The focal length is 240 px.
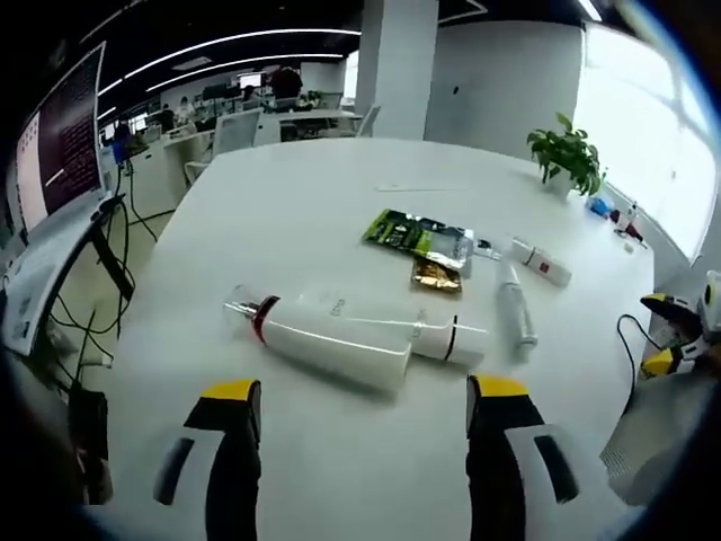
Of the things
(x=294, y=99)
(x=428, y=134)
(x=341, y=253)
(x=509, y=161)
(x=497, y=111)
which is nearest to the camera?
(x=341, y=253)

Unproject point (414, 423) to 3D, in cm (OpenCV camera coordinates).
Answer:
(3.9, 12.3, 16.0)

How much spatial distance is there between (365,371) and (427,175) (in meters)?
0.568

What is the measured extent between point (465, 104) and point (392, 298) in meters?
3.499

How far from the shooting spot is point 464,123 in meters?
2.657

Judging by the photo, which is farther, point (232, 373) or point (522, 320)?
point (522, 320)

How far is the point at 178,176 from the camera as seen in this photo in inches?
69.51

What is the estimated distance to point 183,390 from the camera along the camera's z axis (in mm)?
151

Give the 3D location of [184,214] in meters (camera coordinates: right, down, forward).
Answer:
(-0.378, -0.115, 0.382)

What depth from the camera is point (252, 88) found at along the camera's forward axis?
123.98 inches

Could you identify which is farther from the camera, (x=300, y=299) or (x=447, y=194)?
(x=447, y=194)

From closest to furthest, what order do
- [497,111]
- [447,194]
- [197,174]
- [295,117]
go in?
[447,194], [197,174], [295,117], [497,111]

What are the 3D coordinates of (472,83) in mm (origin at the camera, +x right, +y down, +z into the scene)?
(1455, -2516, 2239)

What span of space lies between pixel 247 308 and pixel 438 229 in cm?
29.9

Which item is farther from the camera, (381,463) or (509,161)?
(509,161)

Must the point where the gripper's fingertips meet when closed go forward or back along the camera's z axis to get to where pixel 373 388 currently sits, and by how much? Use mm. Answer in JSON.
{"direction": "forward", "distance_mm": 59}

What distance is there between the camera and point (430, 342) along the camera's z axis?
0.622 feet

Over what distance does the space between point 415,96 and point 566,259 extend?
2.916 m

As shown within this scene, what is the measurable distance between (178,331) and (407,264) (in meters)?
0.292

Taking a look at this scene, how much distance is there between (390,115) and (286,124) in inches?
50.92

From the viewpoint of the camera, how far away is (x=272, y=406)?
0.161 meters

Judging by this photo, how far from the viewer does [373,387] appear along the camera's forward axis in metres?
0.184

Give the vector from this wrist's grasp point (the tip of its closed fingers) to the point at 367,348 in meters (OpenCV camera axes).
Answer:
(0.005, 0.008, 0.047)

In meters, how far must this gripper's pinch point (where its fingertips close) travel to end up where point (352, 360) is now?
0.048

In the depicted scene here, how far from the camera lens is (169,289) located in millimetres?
238

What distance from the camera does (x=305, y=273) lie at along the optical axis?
28.1cm

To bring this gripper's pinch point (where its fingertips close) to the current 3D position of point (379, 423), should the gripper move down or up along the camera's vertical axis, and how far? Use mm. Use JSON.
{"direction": "down", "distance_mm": 70}
